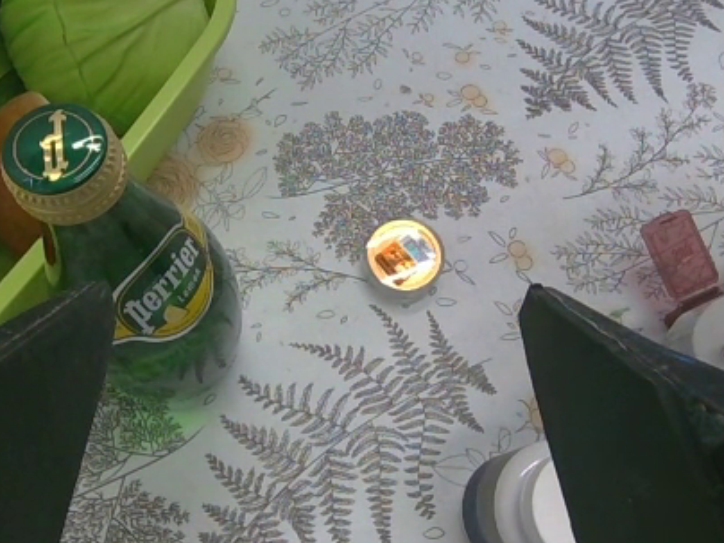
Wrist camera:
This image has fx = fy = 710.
Q1. Guess how far the Perrier bottle near x=113, y=230 is from the lens. Use a full sentence.
A1. The camera is separated from the Perrier bottle near x=113, y=230 by 19.0 centimeters.

Q2. How far sideways must you move the gripper to be aligned with the Perrier bottle near x=113, y=230? Use a full sentence.
A2. The left/right displacement of the Perrier bottle near x=113, y=230 relative to the tool tip is 5.6 centimeters left.

